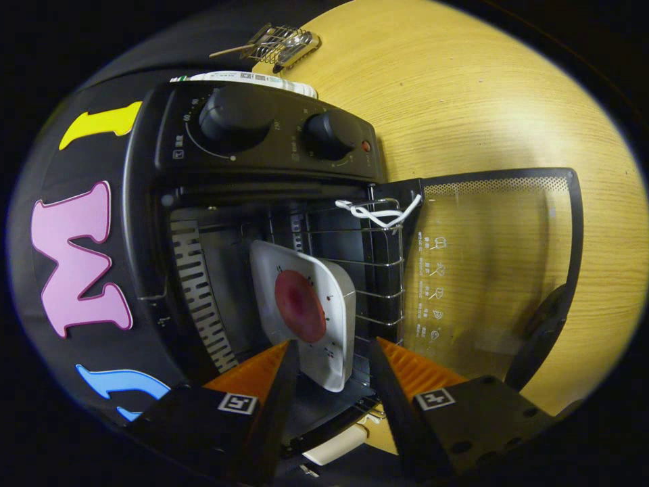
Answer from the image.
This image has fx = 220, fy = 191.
(1) Which would the camera see as farther away: the spot at (513, 201) or the spot at (442, 127)?
Solution: the spot at (442, 127)
(2) What's the camera's distance to the spot at (144, 260)? Roughly is fine. Don't use digits.
Solution: seventy millimetres
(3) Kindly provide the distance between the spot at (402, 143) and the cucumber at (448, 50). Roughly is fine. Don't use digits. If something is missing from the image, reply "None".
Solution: None
(4) Report the point-to-point distance between the spot at (493, 205) and the black toaster oven at (260, 168). Roughly is fine. Don't use digits. If something is missing from the image, reply "None".
Solution: one hundred seventy millimetres
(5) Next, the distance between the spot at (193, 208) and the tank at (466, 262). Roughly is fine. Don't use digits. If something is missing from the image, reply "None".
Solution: None
